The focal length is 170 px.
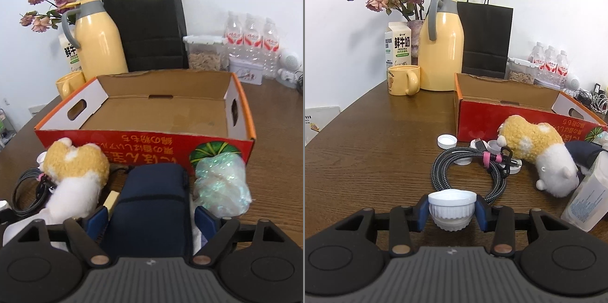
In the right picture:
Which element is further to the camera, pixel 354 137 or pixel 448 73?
pixel 448 73

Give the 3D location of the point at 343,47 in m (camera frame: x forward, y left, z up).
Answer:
(0.600, 0.543, 0.512)

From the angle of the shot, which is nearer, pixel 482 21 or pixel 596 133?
pixel 596 133

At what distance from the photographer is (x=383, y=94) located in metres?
0.466

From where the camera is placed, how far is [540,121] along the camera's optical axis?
0.256 meters

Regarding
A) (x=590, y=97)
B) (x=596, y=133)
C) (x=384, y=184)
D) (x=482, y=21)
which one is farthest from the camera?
(x=590, y=97)

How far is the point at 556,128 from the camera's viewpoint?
0.268m

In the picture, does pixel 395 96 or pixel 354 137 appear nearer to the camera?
pixel 354 137

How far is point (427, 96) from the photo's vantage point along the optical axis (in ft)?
1.504

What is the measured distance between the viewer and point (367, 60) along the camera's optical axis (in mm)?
655

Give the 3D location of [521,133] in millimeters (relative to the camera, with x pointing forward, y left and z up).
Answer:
(216, -85, 24)

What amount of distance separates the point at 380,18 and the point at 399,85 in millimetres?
453

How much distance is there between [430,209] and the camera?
126 millimetres

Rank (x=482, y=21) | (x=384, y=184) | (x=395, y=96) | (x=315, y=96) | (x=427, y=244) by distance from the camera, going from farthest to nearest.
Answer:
(x=315, y=96), (x=482, y=21), (x=395, y=96), (x=384, y=184), (x=427, y=244)

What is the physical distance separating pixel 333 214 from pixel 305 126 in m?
1.131

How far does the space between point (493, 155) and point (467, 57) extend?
0.489m

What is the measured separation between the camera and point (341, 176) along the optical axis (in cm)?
19.6

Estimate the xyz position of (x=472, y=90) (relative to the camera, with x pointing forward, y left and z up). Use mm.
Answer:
(451, -45, 164)

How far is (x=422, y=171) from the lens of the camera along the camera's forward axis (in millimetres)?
221

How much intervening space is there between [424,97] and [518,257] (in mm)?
448

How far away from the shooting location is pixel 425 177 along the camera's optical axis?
213mm

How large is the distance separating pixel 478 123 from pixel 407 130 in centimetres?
12.9

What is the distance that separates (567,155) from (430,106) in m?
0.311
